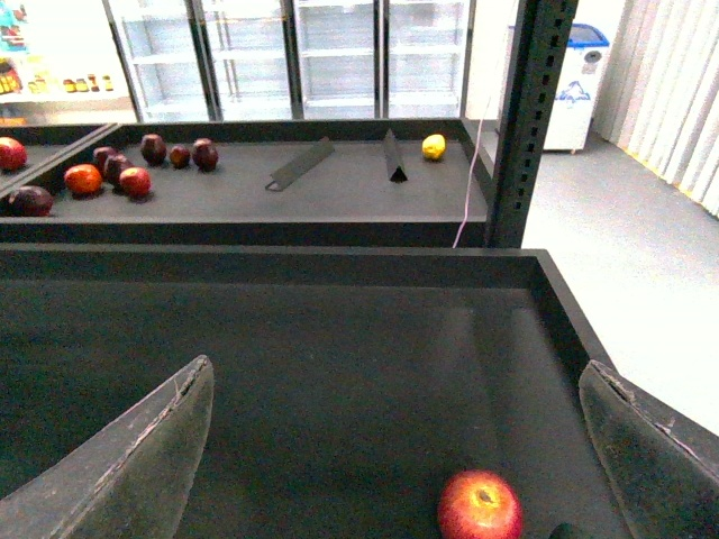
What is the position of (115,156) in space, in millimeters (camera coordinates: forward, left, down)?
(1230, 678, -328)

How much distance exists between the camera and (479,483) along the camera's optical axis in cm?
43.1

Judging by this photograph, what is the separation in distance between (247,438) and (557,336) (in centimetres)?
46.3

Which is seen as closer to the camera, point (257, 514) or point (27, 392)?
point (257, 514)

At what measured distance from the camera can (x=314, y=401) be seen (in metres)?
0.603

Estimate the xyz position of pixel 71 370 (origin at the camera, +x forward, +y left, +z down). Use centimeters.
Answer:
(65.0, 42.3, 14.0)

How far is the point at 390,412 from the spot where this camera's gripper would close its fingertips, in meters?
0.512

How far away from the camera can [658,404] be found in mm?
82

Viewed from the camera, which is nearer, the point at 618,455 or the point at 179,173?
the point at 618,455

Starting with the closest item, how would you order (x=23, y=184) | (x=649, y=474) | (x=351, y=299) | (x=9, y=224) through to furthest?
1. (x=649, y=474)
2. (x=351, y=299)
3. (x=9, y=224)
4. (x=23, y=184)

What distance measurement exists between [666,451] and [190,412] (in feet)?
0.280

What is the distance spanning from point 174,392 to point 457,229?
0.835 m

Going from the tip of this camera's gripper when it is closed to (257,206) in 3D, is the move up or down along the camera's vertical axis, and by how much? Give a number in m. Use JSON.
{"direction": "up", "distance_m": 0.195}

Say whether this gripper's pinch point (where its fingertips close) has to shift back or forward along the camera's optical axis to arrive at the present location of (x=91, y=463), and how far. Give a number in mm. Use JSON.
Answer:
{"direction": "back", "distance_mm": 34}

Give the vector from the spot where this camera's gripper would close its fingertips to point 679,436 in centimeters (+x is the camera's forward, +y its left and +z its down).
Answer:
(-2.6, -4.5, 0.4)

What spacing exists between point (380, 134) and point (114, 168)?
0.821 m

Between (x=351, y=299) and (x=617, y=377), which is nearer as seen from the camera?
(x=617, y=377)

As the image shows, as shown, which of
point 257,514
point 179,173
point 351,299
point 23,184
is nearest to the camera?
point 257,514

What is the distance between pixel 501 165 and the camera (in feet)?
2.448

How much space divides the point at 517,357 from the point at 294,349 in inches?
13.19

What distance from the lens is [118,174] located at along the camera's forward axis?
1.216 metres

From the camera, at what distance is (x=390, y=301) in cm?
78.4

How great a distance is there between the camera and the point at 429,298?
0.789m

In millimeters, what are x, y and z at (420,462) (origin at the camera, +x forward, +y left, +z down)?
(524, -71, 220)

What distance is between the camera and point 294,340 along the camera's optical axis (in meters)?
0.703

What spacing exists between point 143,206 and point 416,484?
976mm

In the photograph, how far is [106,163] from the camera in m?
1.231
